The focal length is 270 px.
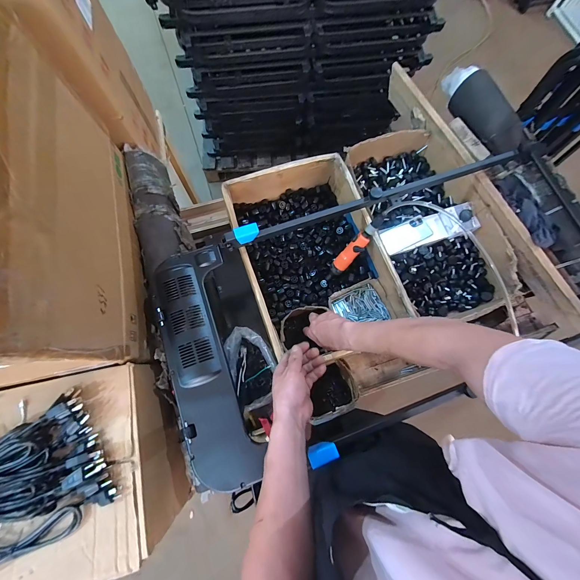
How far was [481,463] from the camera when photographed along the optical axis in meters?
0.262

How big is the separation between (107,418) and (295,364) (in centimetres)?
37.7

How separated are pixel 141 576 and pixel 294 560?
147.6 centimetres

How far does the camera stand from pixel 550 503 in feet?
0.659

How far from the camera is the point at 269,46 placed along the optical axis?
106.6cm

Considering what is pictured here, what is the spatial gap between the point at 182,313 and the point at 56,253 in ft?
0.760

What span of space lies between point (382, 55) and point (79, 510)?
2091 mm

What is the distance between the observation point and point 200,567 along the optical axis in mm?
1212

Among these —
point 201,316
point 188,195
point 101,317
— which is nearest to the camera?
point 101,317

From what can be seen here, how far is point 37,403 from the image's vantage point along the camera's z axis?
20.70 inches

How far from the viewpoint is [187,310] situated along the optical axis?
57.1 centimetres

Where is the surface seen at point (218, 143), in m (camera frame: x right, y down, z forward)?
(-0.407, -0.831, 1.533)

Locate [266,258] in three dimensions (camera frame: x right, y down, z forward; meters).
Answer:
(-0.070, -0.092, 0.798)

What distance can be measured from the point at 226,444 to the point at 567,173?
7.912ft

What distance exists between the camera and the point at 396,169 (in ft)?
3.005

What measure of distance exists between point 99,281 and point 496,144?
1112 millimetres

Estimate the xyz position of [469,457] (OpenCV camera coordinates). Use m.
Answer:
(0.184, 0.171, 0.277)

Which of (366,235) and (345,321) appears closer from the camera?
(345,321)

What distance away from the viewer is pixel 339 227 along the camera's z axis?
2.681 feet

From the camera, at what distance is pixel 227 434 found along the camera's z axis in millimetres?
525

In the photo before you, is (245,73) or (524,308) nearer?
(524,308)

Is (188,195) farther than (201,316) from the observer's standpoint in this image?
Yes

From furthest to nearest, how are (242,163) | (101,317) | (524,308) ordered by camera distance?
(242,163), (524,308), (101,317)
